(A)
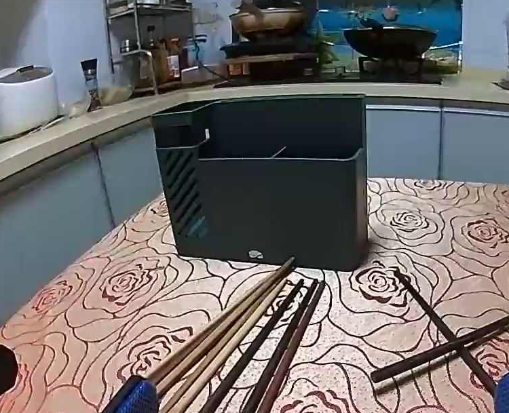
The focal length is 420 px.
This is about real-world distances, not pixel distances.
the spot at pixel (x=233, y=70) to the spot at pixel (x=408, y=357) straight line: 64 inches.
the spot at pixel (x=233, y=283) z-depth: 16 inches.
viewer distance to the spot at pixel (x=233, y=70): 68 inches.
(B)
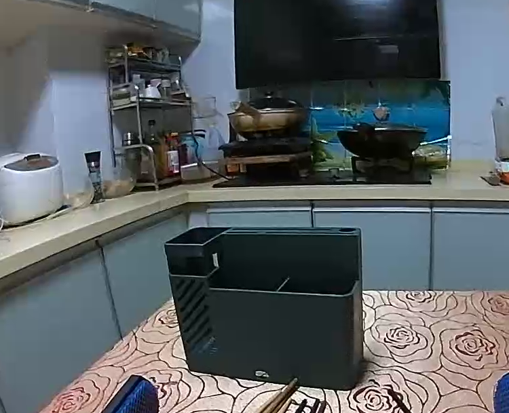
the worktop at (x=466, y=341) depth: 18 inches.
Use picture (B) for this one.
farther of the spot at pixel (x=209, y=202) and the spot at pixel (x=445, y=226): The spot at pixel (x=209, y=202).
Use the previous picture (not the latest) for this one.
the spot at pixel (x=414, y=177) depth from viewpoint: 46 inches.
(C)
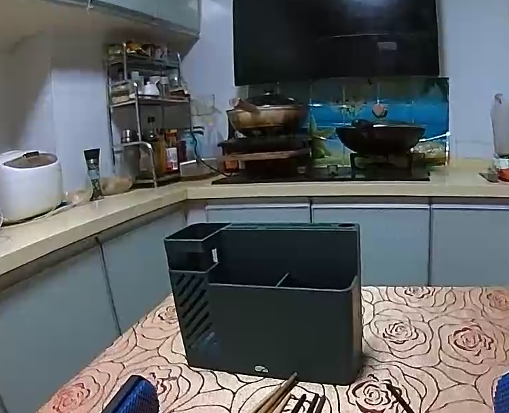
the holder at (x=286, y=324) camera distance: 17 inches.
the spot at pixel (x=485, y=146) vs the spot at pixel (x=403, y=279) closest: The spot at pixel (x=403, y=279).
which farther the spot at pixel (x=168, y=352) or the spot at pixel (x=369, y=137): The spot at pixel (x=369, y=137).
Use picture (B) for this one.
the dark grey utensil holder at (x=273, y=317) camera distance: 17 inches.
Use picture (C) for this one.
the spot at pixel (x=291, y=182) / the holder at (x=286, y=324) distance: 37 inches.
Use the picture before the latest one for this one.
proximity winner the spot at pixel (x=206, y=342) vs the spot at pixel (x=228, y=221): The spot at pixel (x=206, y=342).
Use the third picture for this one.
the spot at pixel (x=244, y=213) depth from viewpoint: 54 inches.
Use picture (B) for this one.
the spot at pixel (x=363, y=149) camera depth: 55 inches.
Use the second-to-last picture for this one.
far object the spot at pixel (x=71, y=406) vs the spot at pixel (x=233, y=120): The spot at pixel (x=233, y=120).
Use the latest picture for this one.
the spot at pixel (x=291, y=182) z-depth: 52 inches.
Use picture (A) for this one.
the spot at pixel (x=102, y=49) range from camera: 58 inches.
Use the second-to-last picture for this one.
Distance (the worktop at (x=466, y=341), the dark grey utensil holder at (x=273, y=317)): 10 inches.
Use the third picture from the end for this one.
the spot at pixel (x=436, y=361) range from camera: 10 inches.
